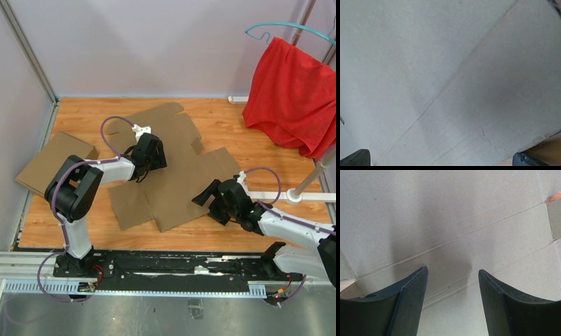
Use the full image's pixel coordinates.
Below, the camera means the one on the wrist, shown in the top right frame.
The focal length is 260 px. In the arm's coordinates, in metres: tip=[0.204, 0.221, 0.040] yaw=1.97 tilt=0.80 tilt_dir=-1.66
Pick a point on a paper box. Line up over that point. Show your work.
Paper box: pixel (432, 63)
Going straight down, the gripper lands at: (467, 132)
Offset right in the picture ≈ -0.030 m
Offset up in the picture ≈ 0.041 m
Picture right, in the arm's axes = (cos(yaw), sin(yaw)) = (cos(1.97), sin(1.97)) = (-0.389, 0.921)
Picture up, in the arm's axes = (-sin(yaw), cos(yaw)) = (-0.921, -0.389)
Move = offset right * picture right + offset up * picture up = -0.030 * (-0.389, 0.921) + 0.041 * (-0.921, -0.389) = (-0.026, -0.044) m
New position = tip + move = (0.204, 0.221) + (-0.026, -0.044) = (0.178, 0.177) m
Length of the move = sqrt((-0.026)^2 + (-0.044)^2) = 0.051 m
Lined up to begin with (within 0.02 m)? 0.051 >= 0.02, so no
